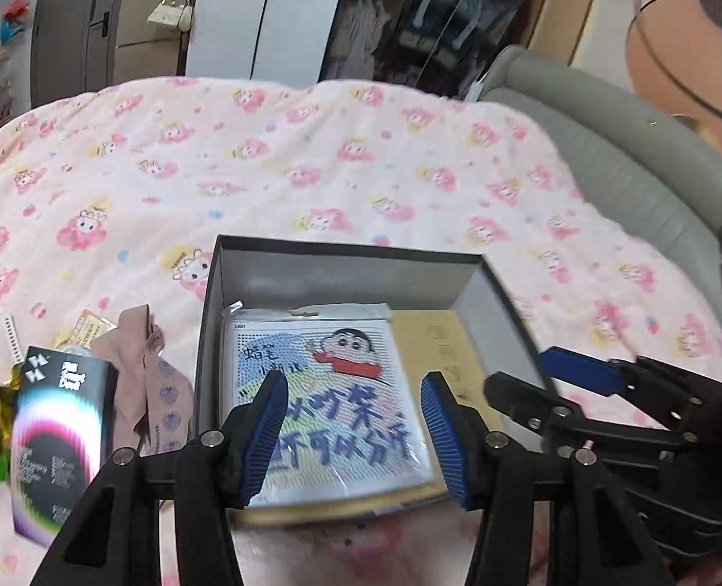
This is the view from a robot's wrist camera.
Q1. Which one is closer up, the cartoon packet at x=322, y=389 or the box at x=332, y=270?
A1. The cartoon packet

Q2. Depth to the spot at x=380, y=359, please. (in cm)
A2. About 30.3 cm

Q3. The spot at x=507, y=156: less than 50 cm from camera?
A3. No

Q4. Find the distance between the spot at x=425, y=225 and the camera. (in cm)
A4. About 57.8 cm

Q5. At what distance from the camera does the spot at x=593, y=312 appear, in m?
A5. About 0.427 m

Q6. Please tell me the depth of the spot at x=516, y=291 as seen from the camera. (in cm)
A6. About 48.7 cm

